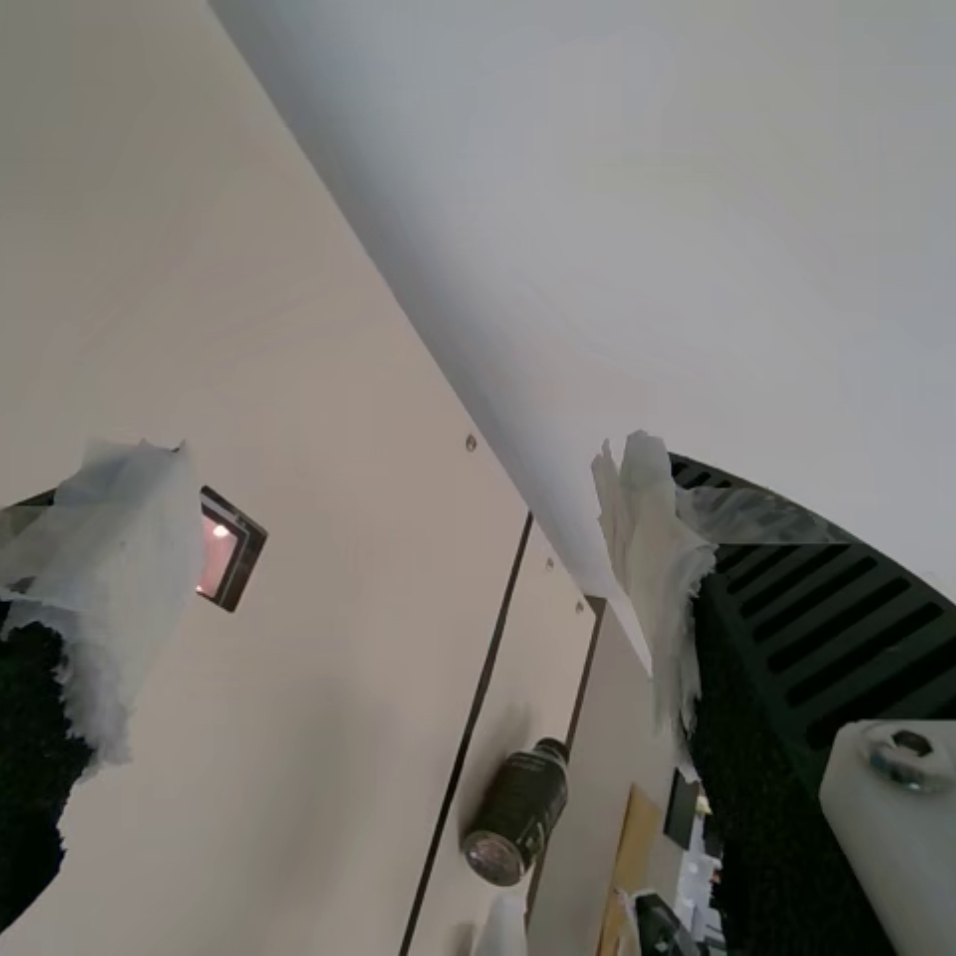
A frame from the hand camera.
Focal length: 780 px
Edge to edge, the bottle spans 7.9 cm.
The bottle has a depth from the camera of 74.8 cm.
